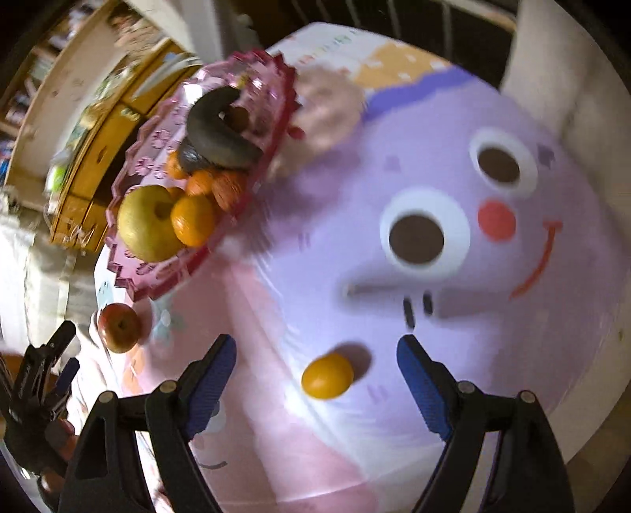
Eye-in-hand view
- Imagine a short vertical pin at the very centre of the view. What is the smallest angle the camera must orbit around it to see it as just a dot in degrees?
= 23
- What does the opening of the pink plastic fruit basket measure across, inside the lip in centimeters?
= 26.1
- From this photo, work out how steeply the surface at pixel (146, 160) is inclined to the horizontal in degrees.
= 46
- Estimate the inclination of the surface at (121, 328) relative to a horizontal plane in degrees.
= 78
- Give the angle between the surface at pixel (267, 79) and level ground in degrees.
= 46
